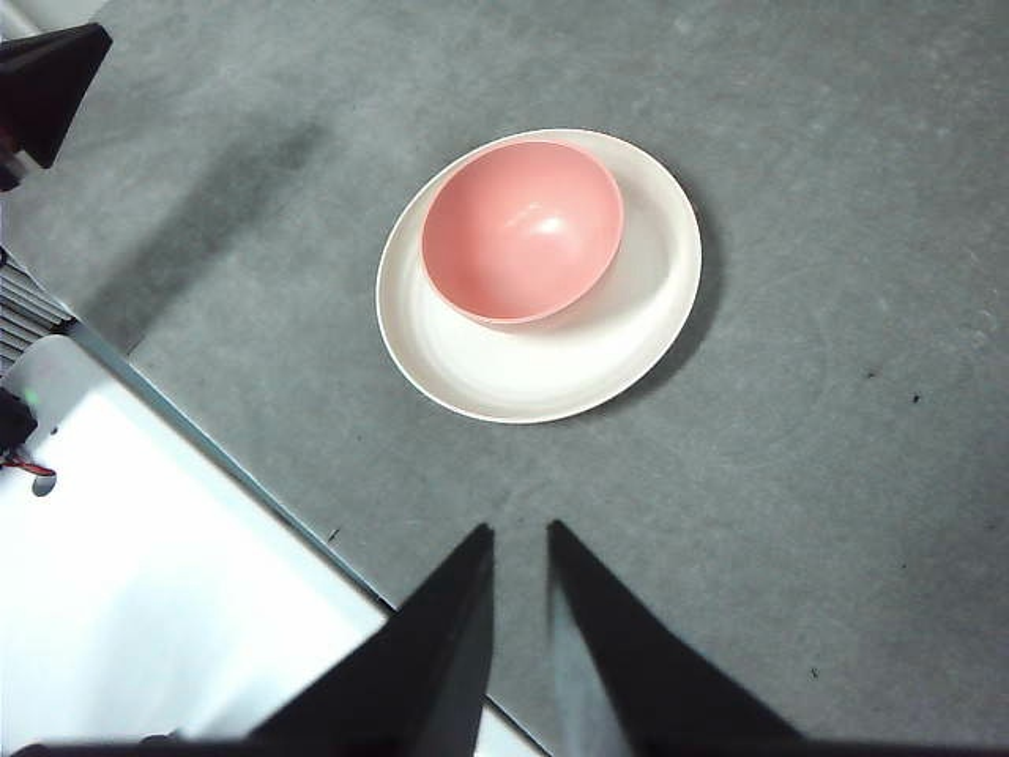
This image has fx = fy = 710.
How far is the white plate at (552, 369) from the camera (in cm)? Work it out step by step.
Real size ≈ 20.5 cm
Edge pixels: (383, 338), (692, 215)
Apparent size = √((692 − 383)² + (338 − 215)²) = 333 px
Distance = focal length × real size / apparent size = 710 × 20.5 / 333 = 43.7 cm
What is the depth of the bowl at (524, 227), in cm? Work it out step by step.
Real size ≈ 12.0 cm
Edge pixels: (449, 303), (594, 158)
Apparent size = √((594 − 449)² + (303 − 158)²) = 205 px
Distance = focal length × real size / apparent size = 710 × 12.0 / 205 = 41.6 cm
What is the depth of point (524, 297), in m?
0.443
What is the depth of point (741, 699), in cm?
7.2
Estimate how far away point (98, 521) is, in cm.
47.1
